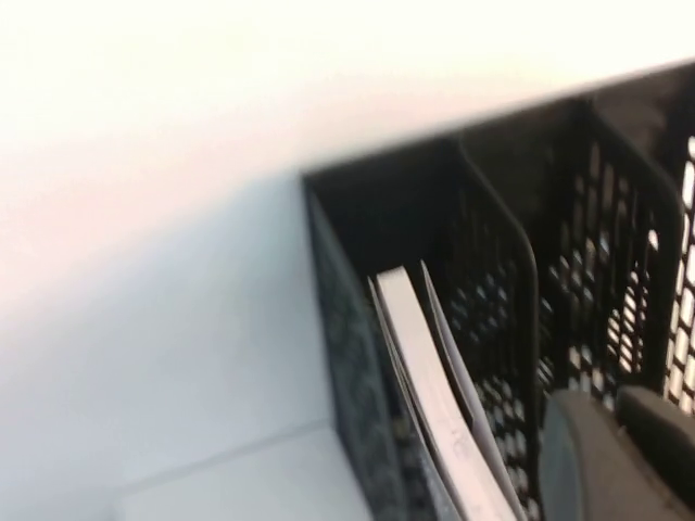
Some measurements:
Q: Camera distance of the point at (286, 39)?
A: 34.1 cm
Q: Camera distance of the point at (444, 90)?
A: 40.4 cm
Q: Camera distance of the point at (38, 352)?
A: 42.1 cm
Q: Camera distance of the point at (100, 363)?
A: 44.8 cm
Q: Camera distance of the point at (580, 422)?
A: 9.6 cm
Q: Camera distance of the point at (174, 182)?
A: 37.5 cm
